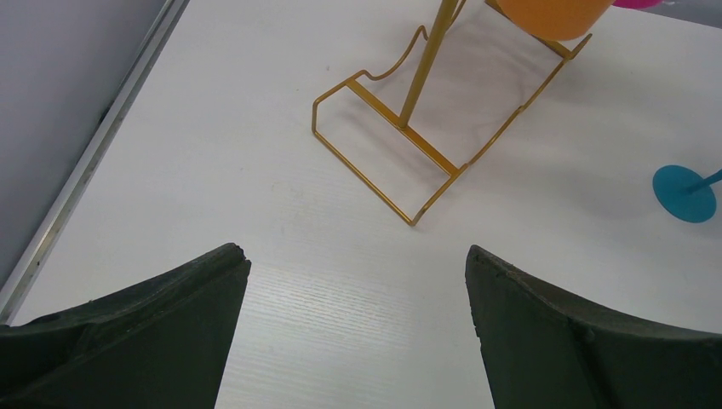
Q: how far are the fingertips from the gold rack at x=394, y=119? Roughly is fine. 10 in
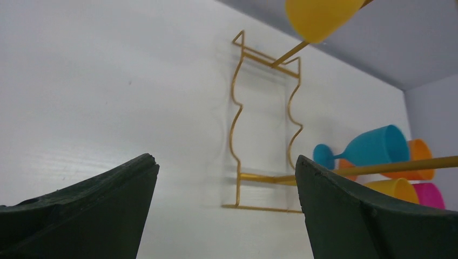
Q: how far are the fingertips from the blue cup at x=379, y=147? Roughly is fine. 15 in
